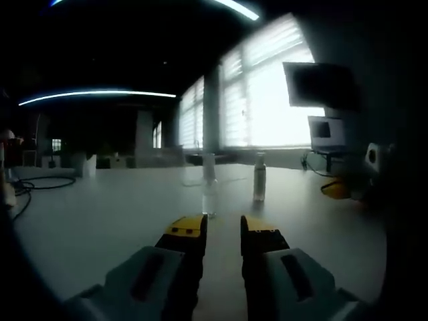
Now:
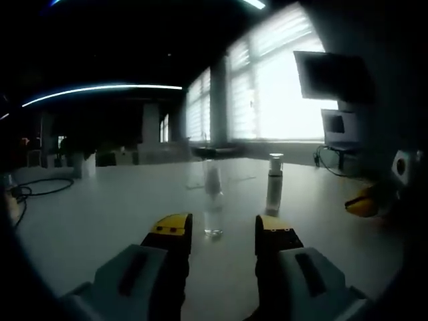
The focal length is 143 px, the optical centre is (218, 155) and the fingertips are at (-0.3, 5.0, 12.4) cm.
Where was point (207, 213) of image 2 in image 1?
[204, 197]
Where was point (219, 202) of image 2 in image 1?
[214, 189]
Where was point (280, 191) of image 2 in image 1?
[264, 183]
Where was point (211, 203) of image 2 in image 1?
[208, 188]
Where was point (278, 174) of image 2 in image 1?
[262, 168]
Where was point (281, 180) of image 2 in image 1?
[265, 173]
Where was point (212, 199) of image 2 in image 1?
[208, 185]
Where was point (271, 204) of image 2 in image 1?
[257, 195]
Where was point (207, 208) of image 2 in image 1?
[204, 192]
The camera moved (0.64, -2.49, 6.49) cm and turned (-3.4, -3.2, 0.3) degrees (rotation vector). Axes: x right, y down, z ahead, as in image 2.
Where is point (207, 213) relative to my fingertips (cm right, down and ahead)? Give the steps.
Match in image 1: (204, 197)
Lens distortion: too large to triangulate
Estimated depth ≈ 20.9 cm
Right of the camera ≈ -1.7 cm
Down from the camera ≈ 9.1 cm
From the fingertips = (right, down, depth) - fingertips = (-1.7, 9.1, 20.9) - (-0.3, 5.0, 12.4) = (-1.4, 4.1, 8.5) cm
Between the fingers? no
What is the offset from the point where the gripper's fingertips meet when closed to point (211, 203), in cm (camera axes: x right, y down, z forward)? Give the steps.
Match in image 1: (208, 188)
Lens distortion: small
With the camera's turn undone = (208, 188) rotated by (3.4, 3.2, -0.3) degrees = (216, 179)
Parallax in y = 179 - 203 = -24 px
Pixels from centre = 179 - 155 = 24 px
Depth = (focal length · move down - pixels from centre · move ahead) / parallax = (143 · (-2.49) - 24 · 6.49) / (-24) = (-356.07 - 155.76) / (-24) = -511.83 / (-24) = 21.3 cm
Right of the camera ≈ -1.0 cm
Down from the camera ≈ 7.5 cm
From the fingertips = (right, down, depth) - fingertips = (-1.0, 7.5, 21.3) - (-0.3, 5.0, 12.4) = (-0.7, 2.5, 8.9) cm
Between the fingers? no
